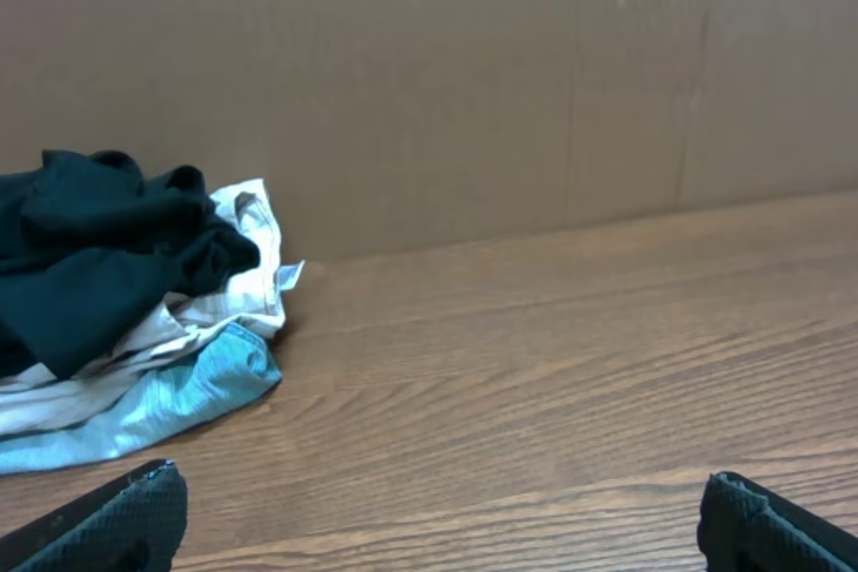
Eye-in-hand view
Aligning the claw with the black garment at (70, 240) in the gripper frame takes 9.6 in to the left and 1.8 in down.
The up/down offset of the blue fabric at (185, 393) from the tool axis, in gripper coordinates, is 5.6 in down.
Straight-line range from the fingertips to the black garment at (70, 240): 14.1 in.
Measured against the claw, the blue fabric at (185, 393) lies left.
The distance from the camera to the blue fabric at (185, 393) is 14.3 in.
